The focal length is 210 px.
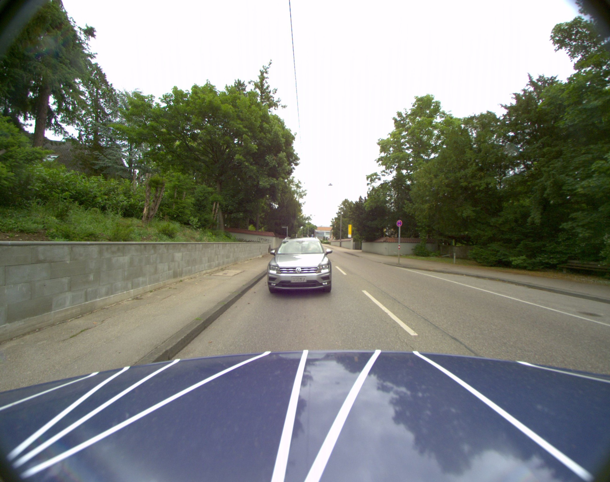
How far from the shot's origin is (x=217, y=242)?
13023mm

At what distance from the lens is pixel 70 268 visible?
354 cm

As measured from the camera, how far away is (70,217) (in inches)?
230

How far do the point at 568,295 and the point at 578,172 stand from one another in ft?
18.5

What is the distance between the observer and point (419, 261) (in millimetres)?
17432

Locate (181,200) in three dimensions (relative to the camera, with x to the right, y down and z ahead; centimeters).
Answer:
(-642, -220, 1101)

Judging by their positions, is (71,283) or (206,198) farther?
(206,198)

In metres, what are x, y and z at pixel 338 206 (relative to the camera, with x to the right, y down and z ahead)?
(9.59, -10.95, 63.89)

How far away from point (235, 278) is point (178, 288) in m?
2.31

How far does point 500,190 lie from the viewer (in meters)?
12.3

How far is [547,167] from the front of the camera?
9.54 metres

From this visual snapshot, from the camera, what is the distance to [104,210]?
7.52 meters

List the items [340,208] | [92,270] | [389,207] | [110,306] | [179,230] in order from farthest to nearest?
1. [340,208]
2. [389,207]
3. [179,230]
4. [110,306]
5. [92,270]

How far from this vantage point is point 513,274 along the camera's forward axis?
1107 centimetres

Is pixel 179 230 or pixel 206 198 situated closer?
pixel 179 230

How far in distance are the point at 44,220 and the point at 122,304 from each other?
10.4 ft

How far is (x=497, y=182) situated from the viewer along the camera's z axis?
11540mm

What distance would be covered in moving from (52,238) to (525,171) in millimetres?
19703

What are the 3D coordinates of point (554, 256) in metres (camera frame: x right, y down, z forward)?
(12.70, 0.67, 10.98)

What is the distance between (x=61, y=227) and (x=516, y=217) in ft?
62.0

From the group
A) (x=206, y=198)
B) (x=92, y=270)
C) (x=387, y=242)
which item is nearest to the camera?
(x=92, y=270)

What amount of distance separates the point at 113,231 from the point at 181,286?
2.30m

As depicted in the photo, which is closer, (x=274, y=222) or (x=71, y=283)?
(x=71, y=283)
